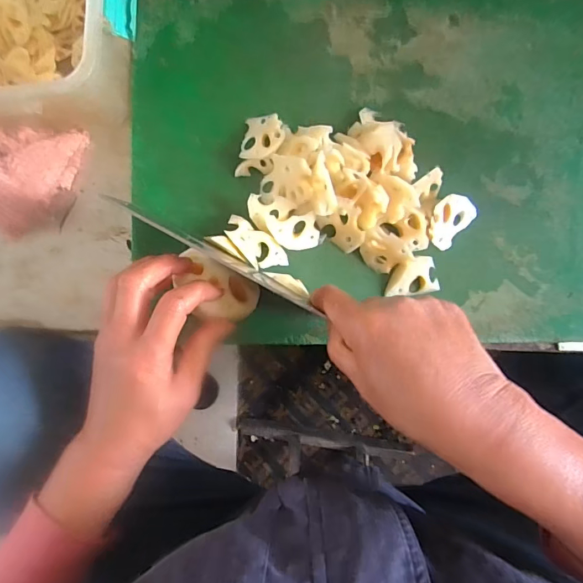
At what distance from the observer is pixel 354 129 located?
0.378 meters

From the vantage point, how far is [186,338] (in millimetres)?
327

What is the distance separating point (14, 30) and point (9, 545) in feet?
1.300

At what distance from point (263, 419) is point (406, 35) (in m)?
0.652

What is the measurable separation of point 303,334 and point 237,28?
0.927ft

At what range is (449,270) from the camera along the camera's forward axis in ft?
1.280

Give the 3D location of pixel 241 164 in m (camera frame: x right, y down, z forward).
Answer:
(-0.045, -0.115, 0.385)

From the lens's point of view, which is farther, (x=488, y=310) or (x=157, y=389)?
(x=488, y=310)

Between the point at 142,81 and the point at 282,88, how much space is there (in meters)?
0.127

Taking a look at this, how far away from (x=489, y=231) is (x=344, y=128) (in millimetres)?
155

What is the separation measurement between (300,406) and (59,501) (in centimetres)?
55.0

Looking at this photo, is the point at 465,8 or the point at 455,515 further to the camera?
the point at 455,515

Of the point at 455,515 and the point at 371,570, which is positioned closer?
the point at 371,570

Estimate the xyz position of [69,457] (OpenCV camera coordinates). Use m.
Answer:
(-0.161, 0.119, 0.316)

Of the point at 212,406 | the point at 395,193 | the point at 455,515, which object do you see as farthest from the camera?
the point at 212,406

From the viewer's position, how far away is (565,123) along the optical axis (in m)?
0.388

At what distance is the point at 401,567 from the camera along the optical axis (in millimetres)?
239

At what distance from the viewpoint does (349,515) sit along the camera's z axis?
0.267m

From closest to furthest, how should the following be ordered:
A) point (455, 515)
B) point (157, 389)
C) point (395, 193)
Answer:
point (157, 389)
point (395, 193)
point (455, 515)

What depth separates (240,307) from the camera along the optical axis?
13.53 inches

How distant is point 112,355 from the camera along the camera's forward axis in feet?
0.998

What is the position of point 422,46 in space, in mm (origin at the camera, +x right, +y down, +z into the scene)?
(116, -219, 386)

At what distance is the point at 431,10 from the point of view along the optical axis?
0.386 metres
